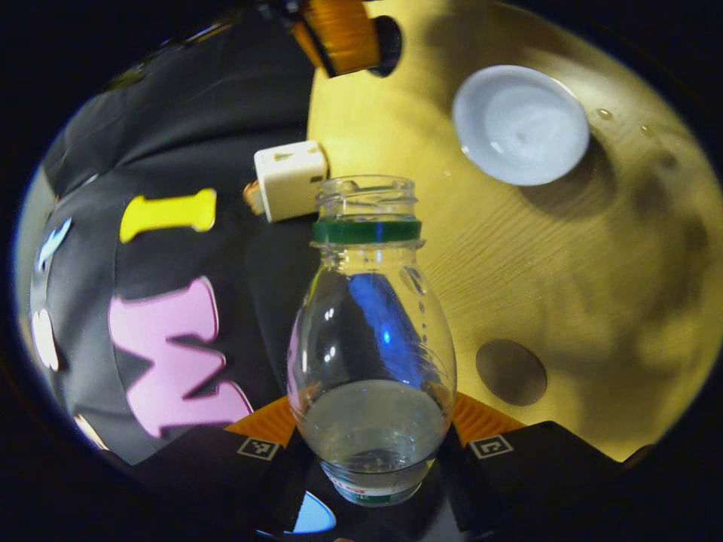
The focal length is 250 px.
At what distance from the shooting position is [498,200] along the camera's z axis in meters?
0.15

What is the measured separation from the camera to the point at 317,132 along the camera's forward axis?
19.18 inches

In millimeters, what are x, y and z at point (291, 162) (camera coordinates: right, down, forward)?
(-145, -252, 434)

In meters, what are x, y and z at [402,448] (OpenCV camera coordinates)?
(0.013, 0.069, 0.060)

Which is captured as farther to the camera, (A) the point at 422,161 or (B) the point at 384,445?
(A) the point at 422,161

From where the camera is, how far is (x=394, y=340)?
0.07 m

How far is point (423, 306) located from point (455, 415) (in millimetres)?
63

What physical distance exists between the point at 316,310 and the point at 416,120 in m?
0.23

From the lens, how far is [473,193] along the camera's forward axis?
17.2cm

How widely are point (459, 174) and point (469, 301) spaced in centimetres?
13.5

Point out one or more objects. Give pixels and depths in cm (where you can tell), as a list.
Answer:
- white toaster (290, 181): 45.5 cm
- brown round coaster (510, 371): 17.5 cm
- open teacup (522, 124)

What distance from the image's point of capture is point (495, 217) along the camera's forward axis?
16.1 cm

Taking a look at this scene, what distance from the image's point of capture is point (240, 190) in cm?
53.9

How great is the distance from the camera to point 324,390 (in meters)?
0.07

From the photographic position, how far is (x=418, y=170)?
0.22 m

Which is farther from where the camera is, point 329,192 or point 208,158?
point 208,158

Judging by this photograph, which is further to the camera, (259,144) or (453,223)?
(259,144)
